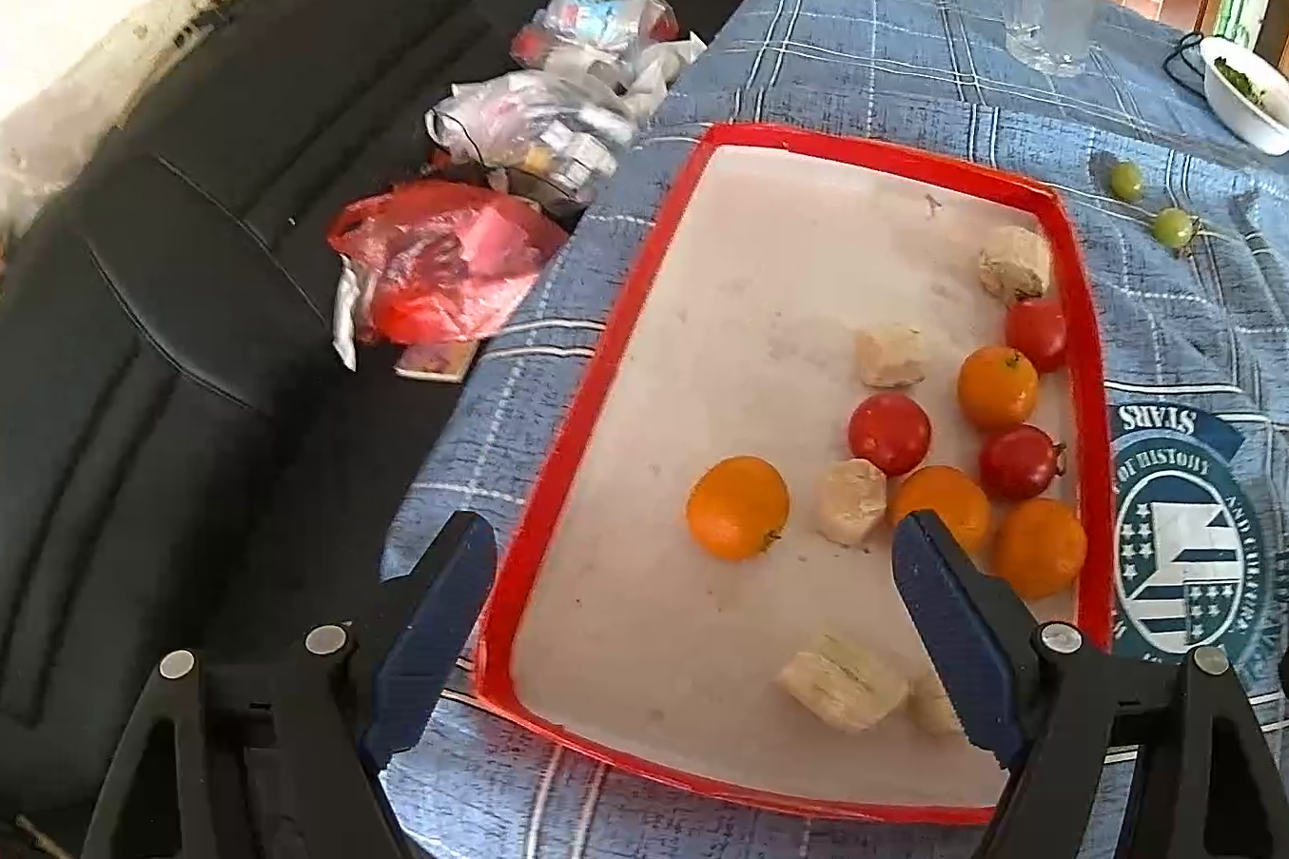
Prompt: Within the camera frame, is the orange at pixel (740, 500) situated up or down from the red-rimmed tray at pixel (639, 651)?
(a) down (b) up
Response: b

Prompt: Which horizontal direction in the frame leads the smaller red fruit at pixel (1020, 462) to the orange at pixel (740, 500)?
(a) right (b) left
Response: b

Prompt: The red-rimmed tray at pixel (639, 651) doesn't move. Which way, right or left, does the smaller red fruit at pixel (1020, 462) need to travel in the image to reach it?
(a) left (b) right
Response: a

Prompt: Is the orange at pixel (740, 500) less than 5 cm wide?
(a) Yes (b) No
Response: a

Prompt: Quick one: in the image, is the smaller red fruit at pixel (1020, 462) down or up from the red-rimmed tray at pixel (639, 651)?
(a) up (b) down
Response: a

